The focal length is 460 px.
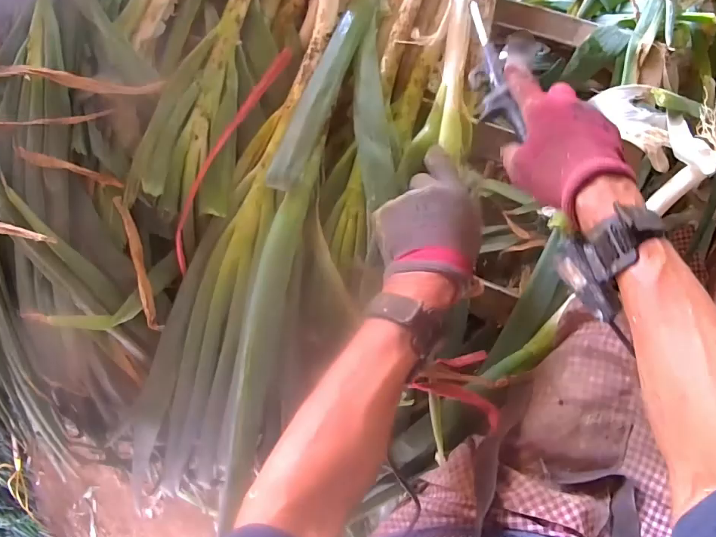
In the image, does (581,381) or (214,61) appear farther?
(214,61)

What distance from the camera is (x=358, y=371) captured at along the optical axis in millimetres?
332

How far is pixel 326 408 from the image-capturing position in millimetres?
318

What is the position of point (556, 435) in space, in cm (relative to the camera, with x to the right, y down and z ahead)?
(17.9, 15.5, 37.7)

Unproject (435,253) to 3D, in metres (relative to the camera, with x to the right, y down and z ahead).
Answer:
(0.063, -0.012, 0.376)

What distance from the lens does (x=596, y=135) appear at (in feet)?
0.98

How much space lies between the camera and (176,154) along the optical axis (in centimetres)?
43.6

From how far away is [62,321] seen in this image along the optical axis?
427mm

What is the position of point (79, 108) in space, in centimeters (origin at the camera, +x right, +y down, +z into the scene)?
(-28.8, -15.9, 39.0)

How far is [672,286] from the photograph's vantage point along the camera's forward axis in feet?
0.79

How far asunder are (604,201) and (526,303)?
205 mm

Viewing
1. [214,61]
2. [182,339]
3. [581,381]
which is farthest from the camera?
[182,339]

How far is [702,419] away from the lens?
7.92 inches

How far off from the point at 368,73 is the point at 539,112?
19.7 centimetres

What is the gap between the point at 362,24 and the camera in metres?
0.45

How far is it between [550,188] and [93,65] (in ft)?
1.47

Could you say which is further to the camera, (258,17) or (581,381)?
(258,17)

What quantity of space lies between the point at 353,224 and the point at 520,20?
306mm

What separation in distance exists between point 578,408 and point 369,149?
1.034ft

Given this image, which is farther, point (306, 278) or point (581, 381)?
point (306, 278)

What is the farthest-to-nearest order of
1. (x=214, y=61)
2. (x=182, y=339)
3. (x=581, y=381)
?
1. (x=182, y=339)
2. (x=214, y=61)
3. (x=581, y=381)

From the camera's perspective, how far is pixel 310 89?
1.438 ft

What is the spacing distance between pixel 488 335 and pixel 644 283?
29.3 cm
